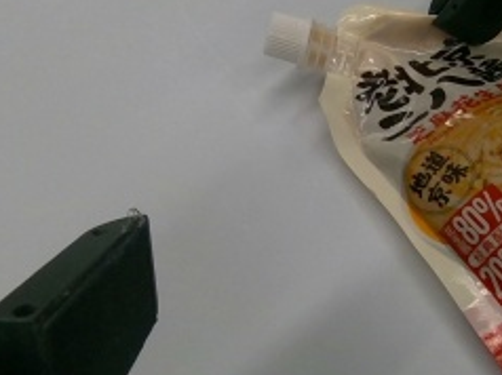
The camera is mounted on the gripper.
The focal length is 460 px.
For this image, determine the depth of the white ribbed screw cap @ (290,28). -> 0.192 m or so.
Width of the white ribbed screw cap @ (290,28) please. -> About 0.016 m, judging by the image.
